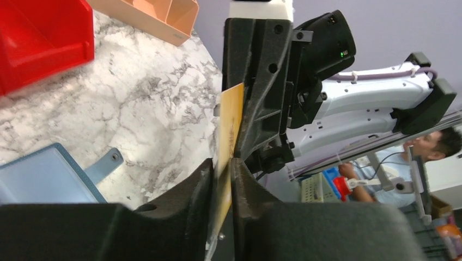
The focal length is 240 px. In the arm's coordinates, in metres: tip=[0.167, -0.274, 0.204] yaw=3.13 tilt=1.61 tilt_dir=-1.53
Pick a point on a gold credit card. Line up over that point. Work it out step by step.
Gold credit card: at (231, 103)
Going straight down, the gripper lands at: (67, 232)
Offset right in the picture: about -0.024 m (measured in the arm's xy plane; from this camera angle, the point appears right of the landing spot)
Offset up in the picture: about 0.016 m
Picture right, in the arm's axes = (cos(yaw), sin(yaw)) = (cos(3.13), sin(3.13)) = (-1.000, 0.012)
Picture up, in the arm's axes = (-sin(yaw), cos(yaw)) = (-0.012, -1.000)
Move = offset right * picture right + offset up * picture up = -0.024 * (-1.000, 0.012) + 0.016 * (-0.012, -1.000) = (0.024, -0.016) m
New position = tip + move = (0.167, -0.274) + (0.024, -0.016) = (0.191, -0.290) m
Distance to move = sqrt(0.024^2 + (-0.016)^2) = 0.029 m
Lined up before the move (within 0.02 m)? 0.029 >= 0.02, so no
